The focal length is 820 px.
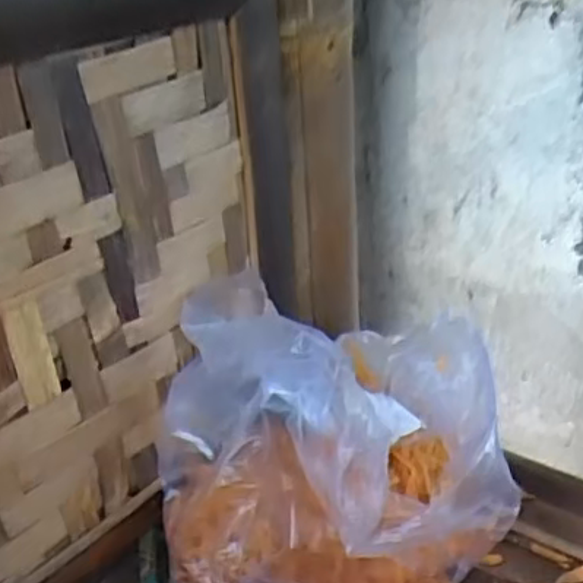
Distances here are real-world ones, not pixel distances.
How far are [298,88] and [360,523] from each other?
277mm

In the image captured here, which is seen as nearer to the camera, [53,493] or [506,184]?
[53,493]

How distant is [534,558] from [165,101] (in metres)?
0.350

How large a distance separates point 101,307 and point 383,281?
834mm

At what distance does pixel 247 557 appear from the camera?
460 mm

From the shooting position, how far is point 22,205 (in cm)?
40.4

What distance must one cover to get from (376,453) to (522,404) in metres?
0.746

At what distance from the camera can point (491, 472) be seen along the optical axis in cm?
44.0

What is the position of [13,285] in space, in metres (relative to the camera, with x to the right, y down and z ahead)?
(-0.133, -0.001, 0.407)

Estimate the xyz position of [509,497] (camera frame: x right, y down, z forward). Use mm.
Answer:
(123, 116, 446)

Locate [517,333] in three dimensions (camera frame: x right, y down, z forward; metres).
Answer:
(0.297, 0.058, 1.072)

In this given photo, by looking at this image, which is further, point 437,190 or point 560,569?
point 437,190

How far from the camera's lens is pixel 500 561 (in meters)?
0.501

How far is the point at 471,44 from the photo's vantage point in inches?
38.59

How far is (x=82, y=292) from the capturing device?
0.443 meters

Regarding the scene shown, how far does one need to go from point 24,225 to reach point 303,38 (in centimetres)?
21.7

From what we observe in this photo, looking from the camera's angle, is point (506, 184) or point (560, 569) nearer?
point (560, 569)

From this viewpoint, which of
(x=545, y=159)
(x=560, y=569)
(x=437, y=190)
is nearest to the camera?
(x=560, y=569)

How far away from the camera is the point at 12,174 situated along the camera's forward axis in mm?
402

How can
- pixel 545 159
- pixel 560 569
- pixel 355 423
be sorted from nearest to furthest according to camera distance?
pixel 355 423
pixel 560 569
pixel 545 159

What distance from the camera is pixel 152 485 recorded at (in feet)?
1.676

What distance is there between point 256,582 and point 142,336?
156 millimetres

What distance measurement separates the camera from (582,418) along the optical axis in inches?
42.00
